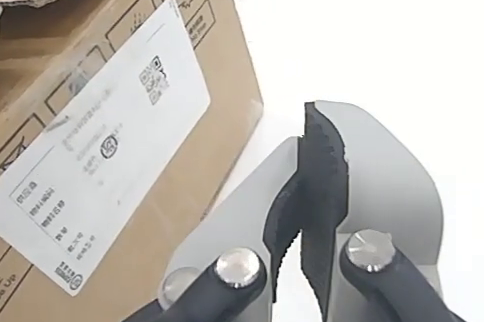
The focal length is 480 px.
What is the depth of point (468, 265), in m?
0.27
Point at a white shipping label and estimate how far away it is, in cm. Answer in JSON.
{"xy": [63, 201], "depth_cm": 19.9}
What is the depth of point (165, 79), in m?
0.24
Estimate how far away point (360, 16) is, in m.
0.42
